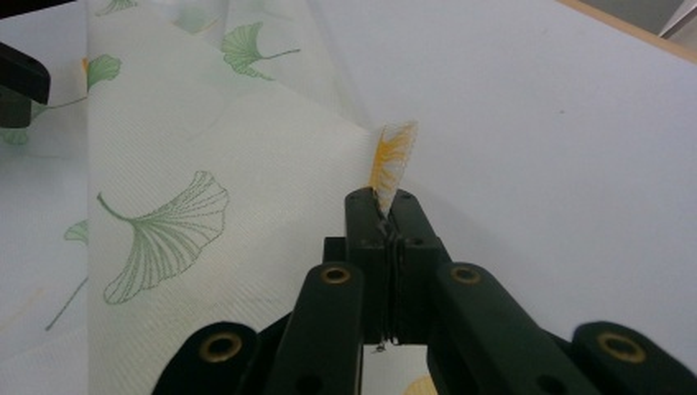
Find out if the spot at pixel (x=258, y=86) is farther than 4 inches from the camera
Write 1 for yes and 0 for no. 1
Find the distance between the spot at pixel (x=558, y=163) and the spot at pixel (x=258, y=86). Say it as you would aloud. eight inches
Find the distance between the spot at pixel (x=489, y=97) and the camera. Say it as you would aloud. ten inches
Which one is less deep in the scene, the spot at pixel (x=303, y=28) or the spot at pixel (x=482, y=214)? the spot at pixel (x=482, y=214)
Less than 4 inches between the lens and the spot at pixel (x=558, y=163)? Write 1 for yes and 0 for no. 0
More than 10 inches between the camera and the spot at pixel (x=443, y=223)? Write 1 for yes and 0 for no. 0
